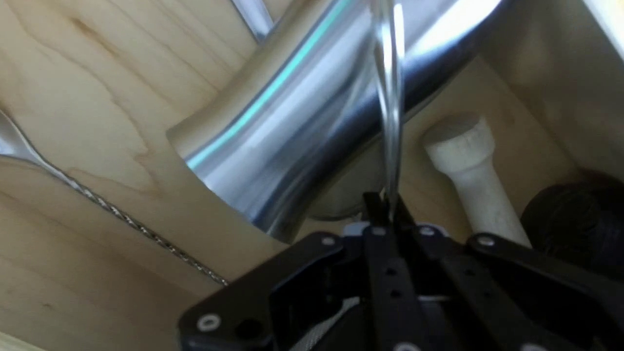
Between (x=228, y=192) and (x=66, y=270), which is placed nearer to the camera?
(x=228, y=192)

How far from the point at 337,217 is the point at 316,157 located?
0.308 ft

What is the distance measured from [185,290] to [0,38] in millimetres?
165

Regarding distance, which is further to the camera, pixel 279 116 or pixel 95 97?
pixel 95 97

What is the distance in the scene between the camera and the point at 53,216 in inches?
7.86

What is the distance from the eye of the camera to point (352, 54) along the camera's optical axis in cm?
12.9

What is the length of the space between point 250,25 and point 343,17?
0.288ft

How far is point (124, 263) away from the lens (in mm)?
209

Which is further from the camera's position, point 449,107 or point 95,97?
point 449,107

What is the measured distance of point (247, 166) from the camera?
0.135m

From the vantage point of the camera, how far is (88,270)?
18.6 cm

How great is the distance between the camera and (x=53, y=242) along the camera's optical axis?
0.610 ft

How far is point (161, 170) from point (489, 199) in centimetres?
20.2

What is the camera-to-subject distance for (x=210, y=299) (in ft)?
0.303

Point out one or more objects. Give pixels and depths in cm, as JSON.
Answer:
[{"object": "wooden muddler", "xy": [475, 185], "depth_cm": 22.5}, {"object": "twisted-handle spoon", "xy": [122, 215], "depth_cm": 20.7}, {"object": "shiny metal cup", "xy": [292, 122], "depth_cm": 13.4}]

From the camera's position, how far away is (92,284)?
18.0 centimetres

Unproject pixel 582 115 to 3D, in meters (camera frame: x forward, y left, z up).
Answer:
(0.213, -0.160, 0.036)

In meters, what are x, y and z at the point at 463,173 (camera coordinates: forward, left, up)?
(0.223, -0.093, 0.002)
